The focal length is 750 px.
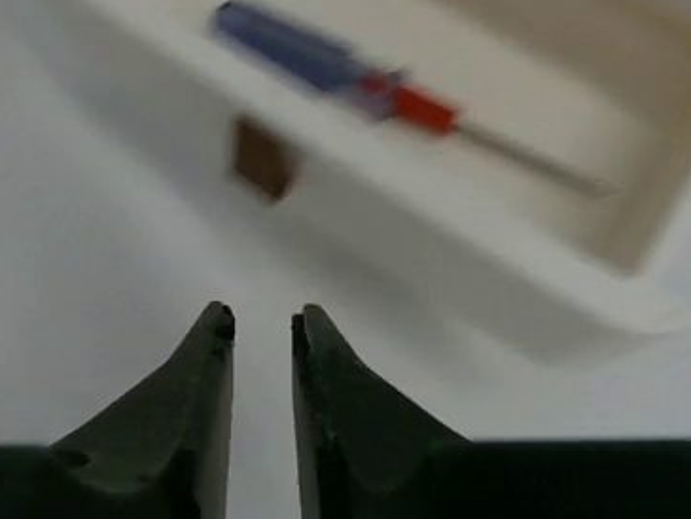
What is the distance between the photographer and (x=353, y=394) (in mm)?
98

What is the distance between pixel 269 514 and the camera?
393 millimetres

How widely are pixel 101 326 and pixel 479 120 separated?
0.25 metres

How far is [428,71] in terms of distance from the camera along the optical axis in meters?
0.29

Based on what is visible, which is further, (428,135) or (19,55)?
(19,55)

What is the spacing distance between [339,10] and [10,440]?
28.9 cm

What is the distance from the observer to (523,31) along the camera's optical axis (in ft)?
0.94

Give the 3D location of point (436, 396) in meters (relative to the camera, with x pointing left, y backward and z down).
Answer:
(-0.048, -0.413, 0.073)

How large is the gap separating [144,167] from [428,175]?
27.2cm

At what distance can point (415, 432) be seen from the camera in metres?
0.09

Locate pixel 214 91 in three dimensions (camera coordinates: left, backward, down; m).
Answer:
(0.041, -0.230, -0.053)

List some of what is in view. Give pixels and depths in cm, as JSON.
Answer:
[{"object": "blue-red screwdriver", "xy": [385, 93], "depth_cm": 27.8}, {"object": "drawer", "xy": [413, 203], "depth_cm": 22.2}]

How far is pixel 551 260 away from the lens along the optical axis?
8.62 inches

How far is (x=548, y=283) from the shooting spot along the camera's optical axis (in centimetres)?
22.1

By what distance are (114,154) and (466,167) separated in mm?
255

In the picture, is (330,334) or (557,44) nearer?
(330,334)

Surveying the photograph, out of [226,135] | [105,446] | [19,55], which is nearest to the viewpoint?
[105,446]

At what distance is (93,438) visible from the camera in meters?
0.08
